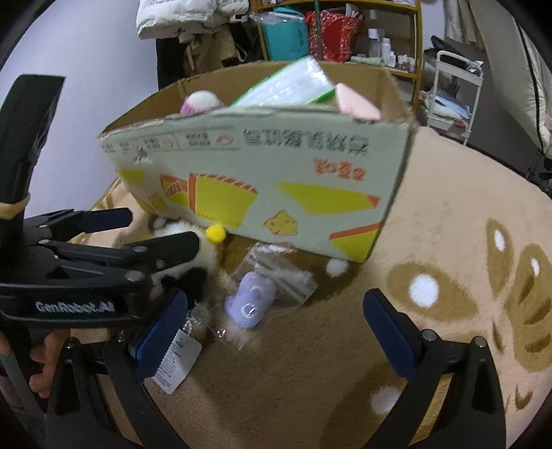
Find any plush. Give the pixel, then the depth in inches.
<206, 249>, 6 inches
